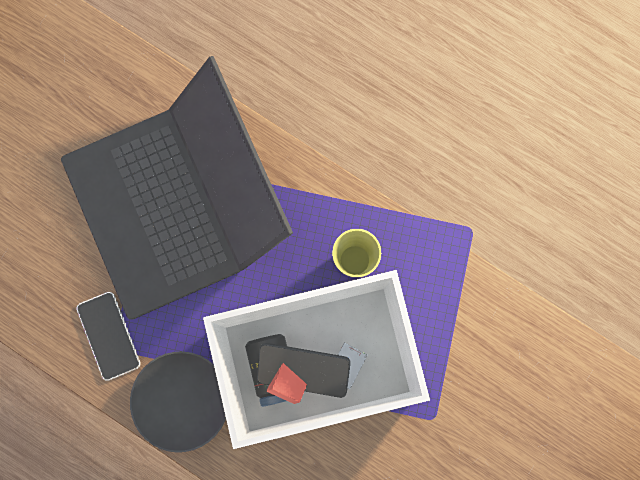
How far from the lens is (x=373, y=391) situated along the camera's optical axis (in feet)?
5.332

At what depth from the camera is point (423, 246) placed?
1661 mm

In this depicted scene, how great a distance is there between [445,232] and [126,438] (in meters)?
1.061

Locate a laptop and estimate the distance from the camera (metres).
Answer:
[177, 198], 1.663 metres

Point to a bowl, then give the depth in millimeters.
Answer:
[177,402], 1624 millimeters

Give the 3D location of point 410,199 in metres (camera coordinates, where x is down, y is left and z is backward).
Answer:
(-0.101, -0.226, -2.374)

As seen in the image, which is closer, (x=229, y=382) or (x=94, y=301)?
(x=229, y=382)

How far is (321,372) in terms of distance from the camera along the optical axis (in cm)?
152.7

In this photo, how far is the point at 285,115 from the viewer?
2.405m

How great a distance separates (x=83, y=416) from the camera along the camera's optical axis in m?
2.308

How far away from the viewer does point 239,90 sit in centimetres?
241.4

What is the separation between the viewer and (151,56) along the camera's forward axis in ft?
5.612

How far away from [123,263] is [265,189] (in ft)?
1.041

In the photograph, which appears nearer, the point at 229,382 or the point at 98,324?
the point at 229,382

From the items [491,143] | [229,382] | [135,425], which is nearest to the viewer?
[229,382]

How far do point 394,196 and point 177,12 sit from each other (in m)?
0.734

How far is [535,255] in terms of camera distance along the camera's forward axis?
235.3 centimetres

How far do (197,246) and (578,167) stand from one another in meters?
1.147

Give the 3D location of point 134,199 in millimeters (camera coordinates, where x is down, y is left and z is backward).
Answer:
(-71, 325, -1662)
